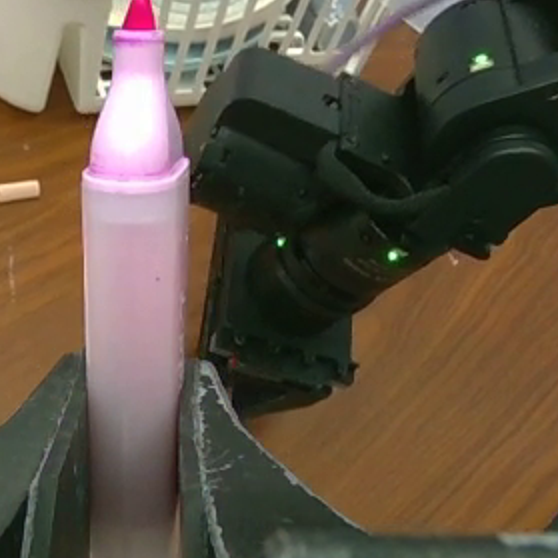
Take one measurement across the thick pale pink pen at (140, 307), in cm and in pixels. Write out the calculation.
Actual span ≈ 1.5 cm
Opposite edges: (85, 307), (183, 307)
Span in pixels = 183 − 85 = 98 px
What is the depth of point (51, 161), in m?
0.591
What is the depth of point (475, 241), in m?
0.296
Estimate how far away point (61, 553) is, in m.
0.102
